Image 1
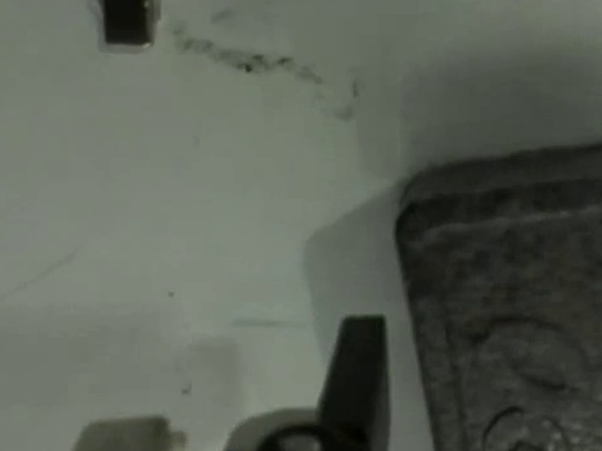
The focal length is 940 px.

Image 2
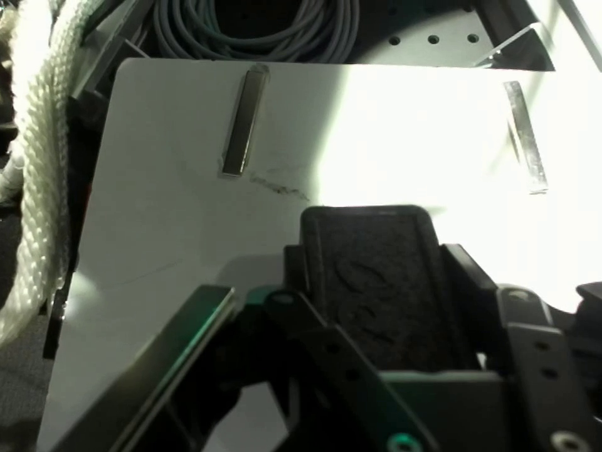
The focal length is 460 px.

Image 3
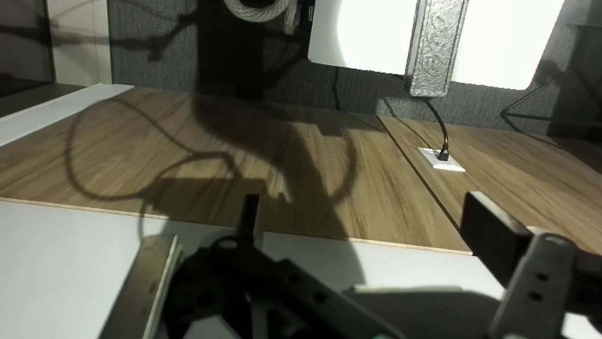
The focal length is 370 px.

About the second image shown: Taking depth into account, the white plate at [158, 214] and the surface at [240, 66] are 9.1 cm apart.
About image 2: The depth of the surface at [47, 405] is 19.9 cm.
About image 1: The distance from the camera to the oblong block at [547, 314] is 17.4 cm.
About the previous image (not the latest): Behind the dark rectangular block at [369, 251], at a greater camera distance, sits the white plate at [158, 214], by 6.5 cm.
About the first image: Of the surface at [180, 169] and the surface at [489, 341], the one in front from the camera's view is the surface at [489, 341].
